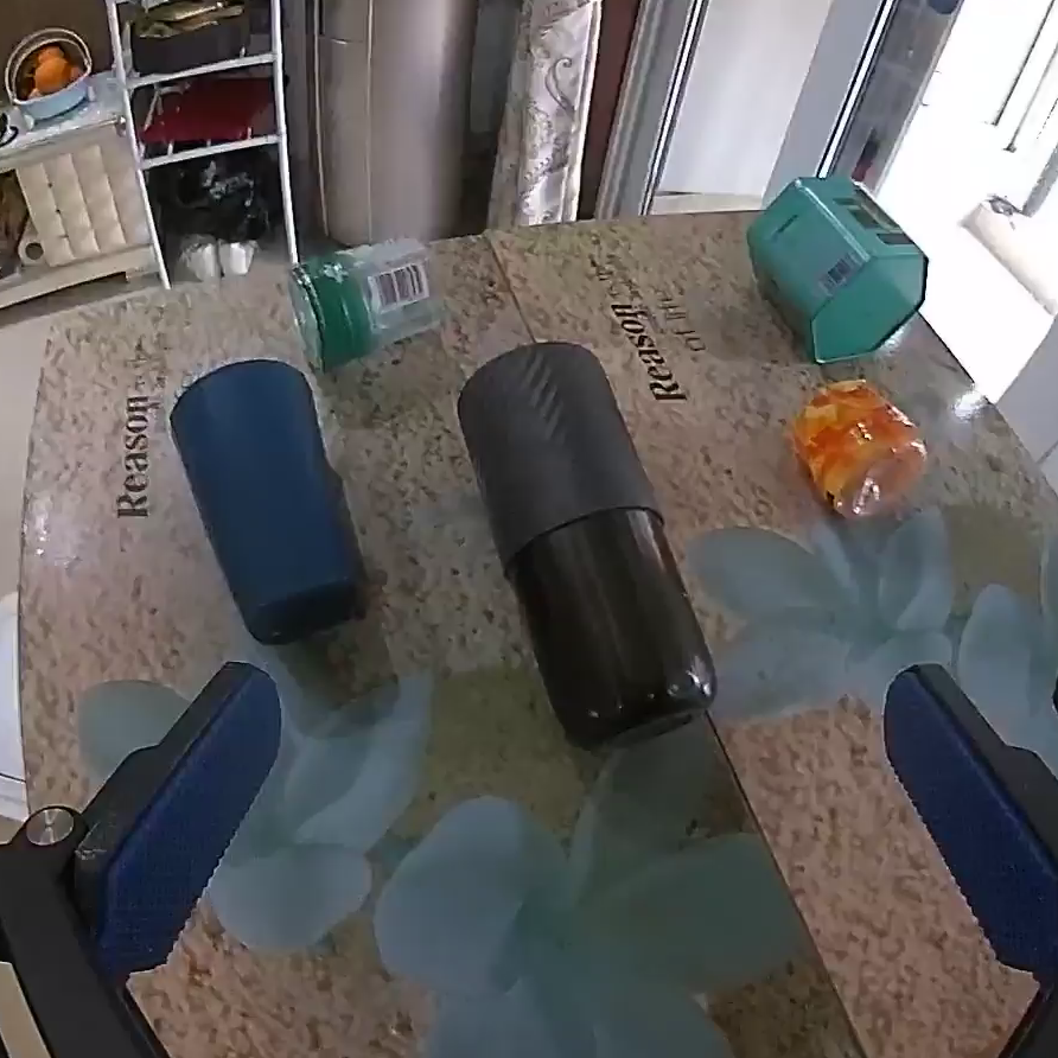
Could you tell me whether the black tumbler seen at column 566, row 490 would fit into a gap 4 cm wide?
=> no
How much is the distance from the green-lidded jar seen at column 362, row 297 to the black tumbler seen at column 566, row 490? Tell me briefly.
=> It comes to 17.1 cm.
